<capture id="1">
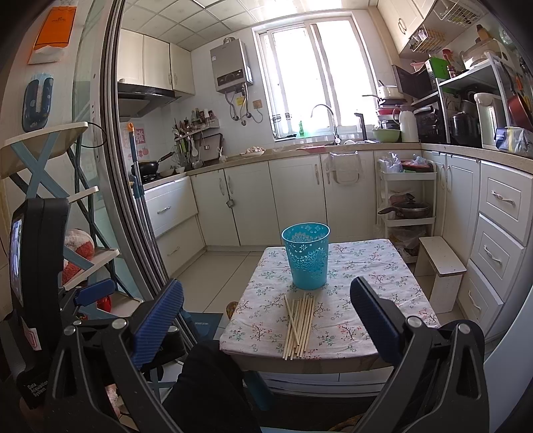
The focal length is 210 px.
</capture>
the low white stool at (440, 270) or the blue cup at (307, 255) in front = the blue cup
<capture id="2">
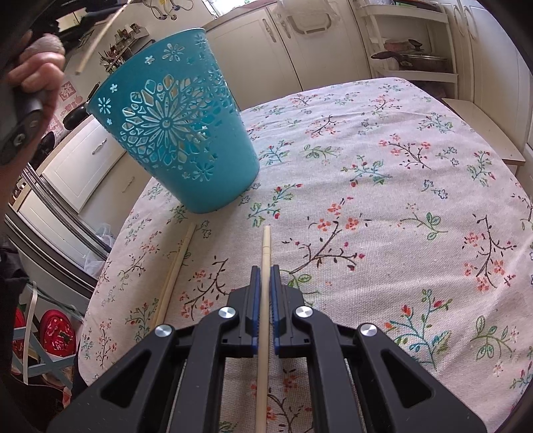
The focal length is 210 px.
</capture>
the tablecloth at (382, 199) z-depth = 13.0 centimeters
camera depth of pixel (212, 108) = 13.9 centimeters
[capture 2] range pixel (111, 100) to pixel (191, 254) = 14.6 centimeters
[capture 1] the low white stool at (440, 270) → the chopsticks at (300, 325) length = 73.2 centimeters
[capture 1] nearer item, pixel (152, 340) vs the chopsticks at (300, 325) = pixel (152, 340)
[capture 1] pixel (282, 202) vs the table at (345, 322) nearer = the table at (345, 322)
